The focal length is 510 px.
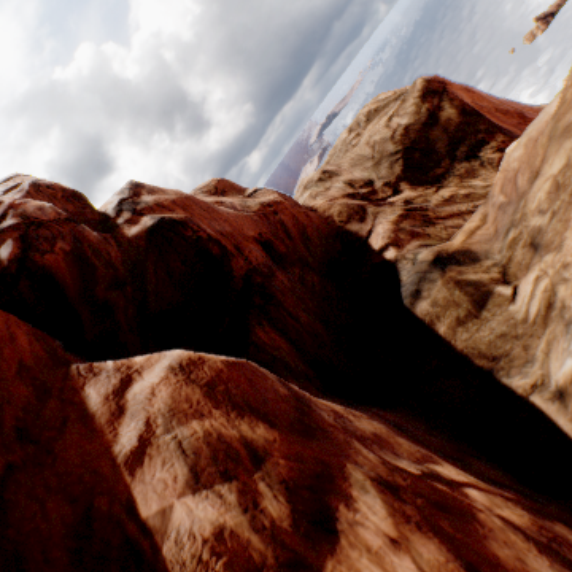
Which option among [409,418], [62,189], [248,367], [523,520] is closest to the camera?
[523,520]

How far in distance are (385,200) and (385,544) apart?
13.7 meters

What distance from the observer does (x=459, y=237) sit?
11.6m

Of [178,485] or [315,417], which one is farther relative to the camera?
[315,417]

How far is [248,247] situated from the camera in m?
11.9

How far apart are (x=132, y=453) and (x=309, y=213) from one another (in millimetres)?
11756

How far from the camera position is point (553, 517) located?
20.0ft

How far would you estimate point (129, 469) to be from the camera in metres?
4.48

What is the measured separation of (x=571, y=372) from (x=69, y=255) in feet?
25.1

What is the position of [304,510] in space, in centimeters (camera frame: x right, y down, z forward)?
(10, 165, 417)

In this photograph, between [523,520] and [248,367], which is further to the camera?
[248,367]

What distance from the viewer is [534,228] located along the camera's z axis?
9076 millimetres

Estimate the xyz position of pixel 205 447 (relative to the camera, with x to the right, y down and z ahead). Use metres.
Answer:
(-0.72, 1.35, 4.56)

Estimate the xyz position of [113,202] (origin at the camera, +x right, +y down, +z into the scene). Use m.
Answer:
(-4.20, -2.04, 11.72)

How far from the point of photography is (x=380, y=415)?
7.78 meters

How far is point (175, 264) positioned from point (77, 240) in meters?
1.89

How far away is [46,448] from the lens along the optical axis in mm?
4791

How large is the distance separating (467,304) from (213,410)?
20.4 feet

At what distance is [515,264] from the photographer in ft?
31.3

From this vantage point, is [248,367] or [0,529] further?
[248,367]

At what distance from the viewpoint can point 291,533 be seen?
395 cm

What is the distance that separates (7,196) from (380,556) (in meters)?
10.1

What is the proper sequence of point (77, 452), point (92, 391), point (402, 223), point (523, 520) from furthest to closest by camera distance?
point (402, 223), point (92, 391), point (523, 520), point (77, 452)
